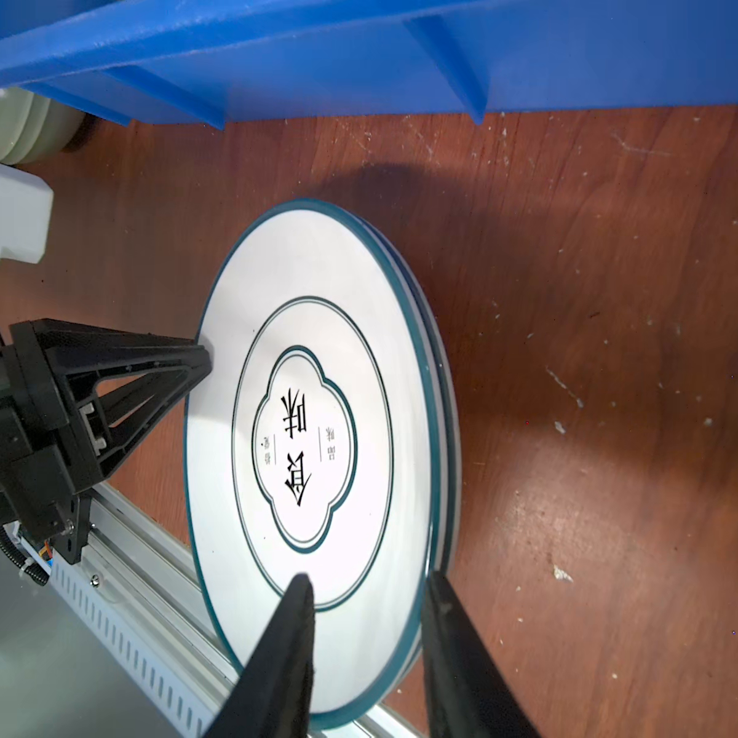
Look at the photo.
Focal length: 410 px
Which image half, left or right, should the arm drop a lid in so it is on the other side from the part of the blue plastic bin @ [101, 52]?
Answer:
right
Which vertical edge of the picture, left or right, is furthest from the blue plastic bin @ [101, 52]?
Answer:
right
